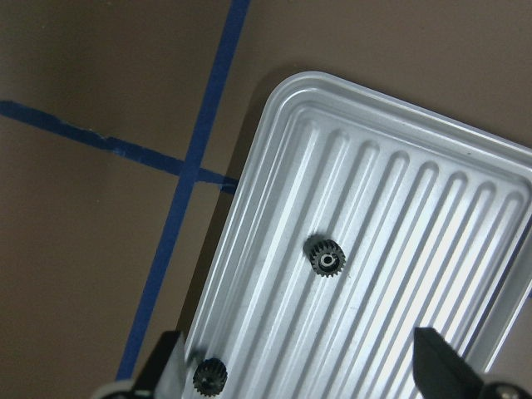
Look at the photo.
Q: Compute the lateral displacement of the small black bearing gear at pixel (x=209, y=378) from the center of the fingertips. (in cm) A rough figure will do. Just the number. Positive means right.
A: -5
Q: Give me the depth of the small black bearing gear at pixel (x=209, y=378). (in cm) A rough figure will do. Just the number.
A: 25
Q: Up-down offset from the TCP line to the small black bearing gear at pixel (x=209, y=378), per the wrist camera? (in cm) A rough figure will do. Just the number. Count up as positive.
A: -7
